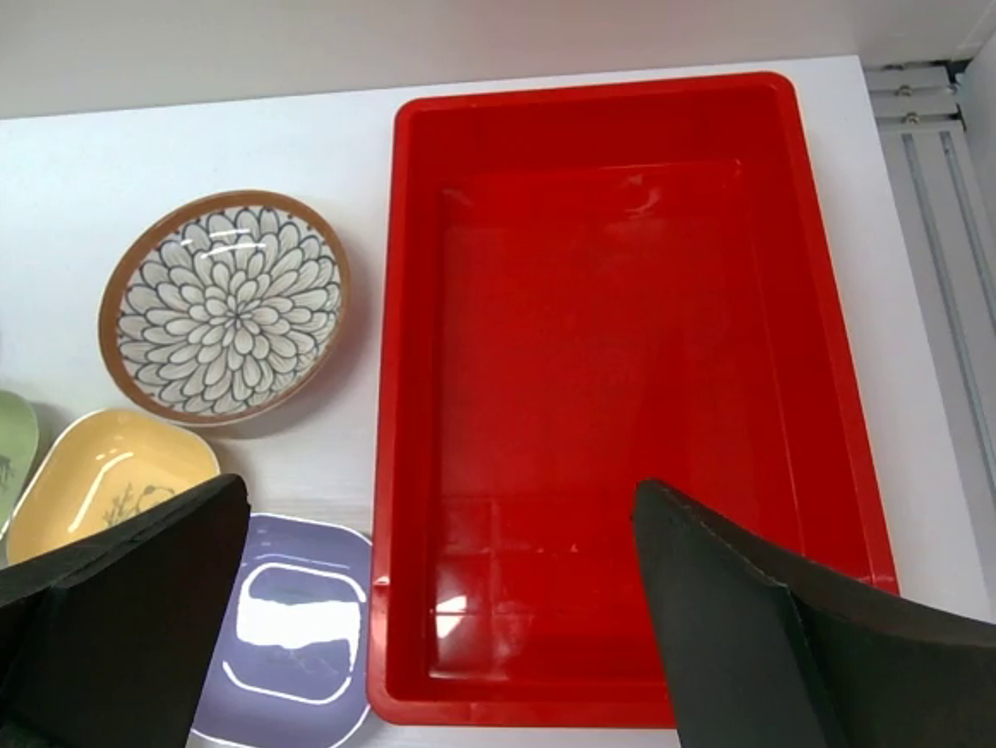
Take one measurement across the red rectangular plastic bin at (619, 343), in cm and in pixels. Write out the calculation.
Real span ≈ 29.0 cm
Edge pixels: (379, 400), (859, 400)
Span in the image = 859 − 379 = 480 px
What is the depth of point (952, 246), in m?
0.522
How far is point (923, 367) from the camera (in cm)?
47.8
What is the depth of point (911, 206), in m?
0.539
